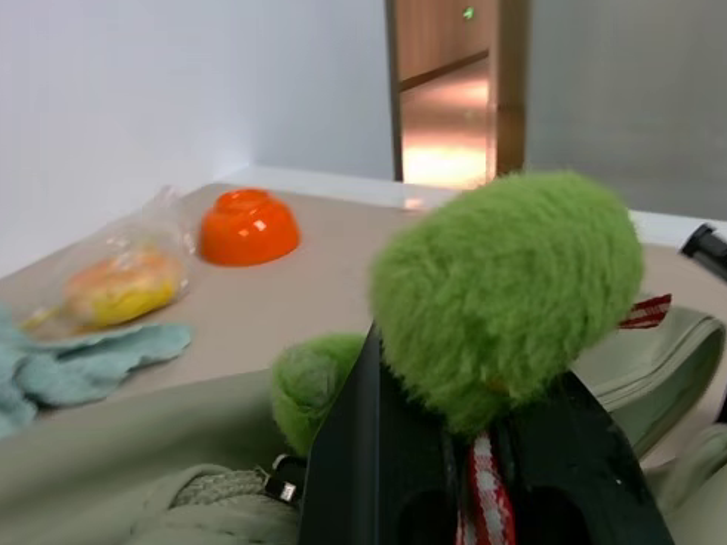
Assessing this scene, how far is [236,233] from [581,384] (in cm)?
54.3

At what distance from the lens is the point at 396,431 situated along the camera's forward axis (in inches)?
2.49

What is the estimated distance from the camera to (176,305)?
525 mm

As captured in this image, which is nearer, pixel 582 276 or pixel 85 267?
pixel 582 276

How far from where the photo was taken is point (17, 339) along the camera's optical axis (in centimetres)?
43.4

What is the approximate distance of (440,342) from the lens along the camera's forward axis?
0.064 meters

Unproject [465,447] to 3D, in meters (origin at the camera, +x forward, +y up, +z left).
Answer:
(0.066, -0.020, -0.012)

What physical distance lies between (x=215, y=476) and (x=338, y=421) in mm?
42

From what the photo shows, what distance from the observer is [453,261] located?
0.065 m

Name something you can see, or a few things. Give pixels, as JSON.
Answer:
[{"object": "wooden door", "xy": [453, 57]}]

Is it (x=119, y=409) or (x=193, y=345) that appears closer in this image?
(x=119, y=409)

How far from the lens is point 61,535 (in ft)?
0.322

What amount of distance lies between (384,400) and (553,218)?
2.9cm

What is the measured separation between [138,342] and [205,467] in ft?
1.233

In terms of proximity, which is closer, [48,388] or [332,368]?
[332,368]

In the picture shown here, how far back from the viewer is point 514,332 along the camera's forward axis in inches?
2.48

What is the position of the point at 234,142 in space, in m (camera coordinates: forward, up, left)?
(0.863, 0.189, 0.186)

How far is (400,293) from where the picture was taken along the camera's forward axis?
2.64 inches
